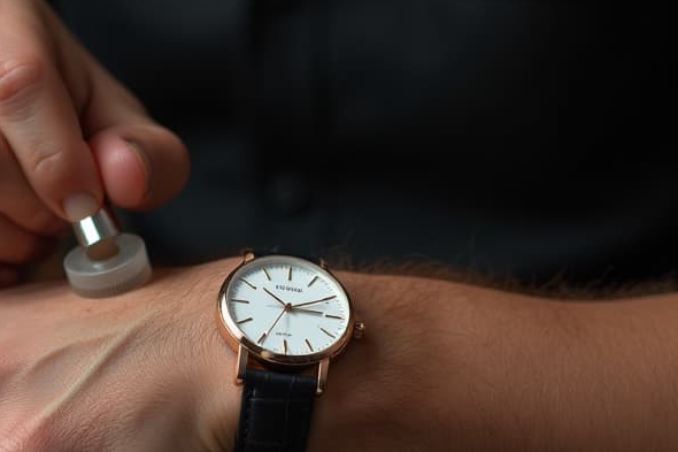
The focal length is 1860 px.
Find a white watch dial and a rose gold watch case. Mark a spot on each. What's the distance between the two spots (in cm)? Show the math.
White watch dial: pixel (287, 307), depth ~ 54.1 cm
Rose gold watch case: pixel (268, 354), depth ~ 53.0 cm
Offset across the image ~ 1.4 cm
Depth offset = 54.1 - 53.0 = 1.1 cm
Straight-line distance = sqrt(offset across the image**2 + depth offset**2) = sqrt(1.4**2 + 1.1**2) = 1.8 cm
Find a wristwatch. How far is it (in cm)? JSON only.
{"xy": [282, 355], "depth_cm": 53.0}
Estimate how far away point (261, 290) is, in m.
0.551
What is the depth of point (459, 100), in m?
0.710
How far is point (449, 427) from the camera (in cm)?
54.4
